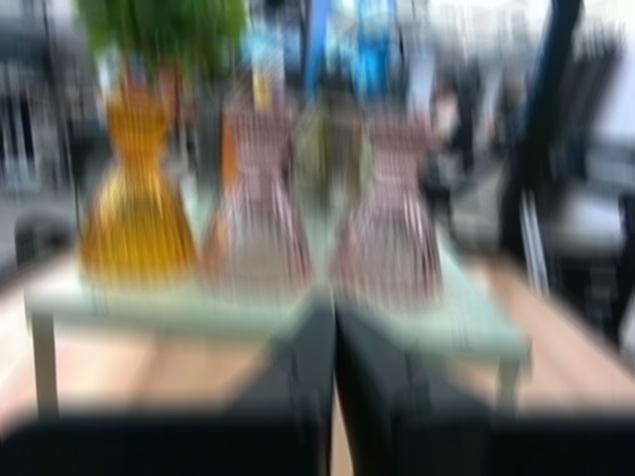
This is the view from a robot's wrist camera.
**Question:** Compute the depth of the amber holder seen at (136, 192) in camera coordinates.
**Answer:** The amber holder seen at (136, 192) is at a depth of 8.9 inches.

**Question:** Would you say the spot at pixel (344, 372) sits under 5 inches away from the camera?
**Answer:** yep

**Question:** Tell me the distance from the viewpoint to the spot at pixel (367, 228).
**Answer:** The spot at pixel (367, 228) sits 9.7 inches from the camera.

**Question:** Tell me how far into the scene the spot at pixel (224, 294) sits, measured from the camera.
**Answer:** The camera sees the spot at pixel (224, 294) at a depth of 8.9 inches.

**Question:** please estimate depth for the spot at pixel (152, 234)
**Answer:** The distance from the camera to the spot at pixel (152, 234) is 9.1 inches.

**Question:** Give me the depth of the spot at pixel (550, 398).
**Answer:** The scene depth at the spot at pixel (550, 398) is 16.6 inches.

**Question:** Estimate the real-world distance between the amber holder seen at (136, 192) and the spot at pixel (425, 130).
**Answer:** Measured in 3D, the distance from the amber holder seen at (136, 192) to the spot at pixel (425, 130) is 6.4 inches.

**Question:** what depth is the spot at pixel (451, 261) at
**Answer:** In camera coordinates, the spot at pixel (451, 261) has a depth of 12.2 inches.

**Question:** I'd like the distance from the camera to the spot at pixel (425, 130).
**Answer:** The image puts the spot at pixel (425, 130) at a depth of 9.6 inches.

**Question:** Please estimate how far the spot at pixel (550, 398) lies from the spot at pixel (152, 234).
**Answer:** A straight line from the spot at pixel (550, 398) to the spot at pixel (152, 234) would be 15.8 inches long.

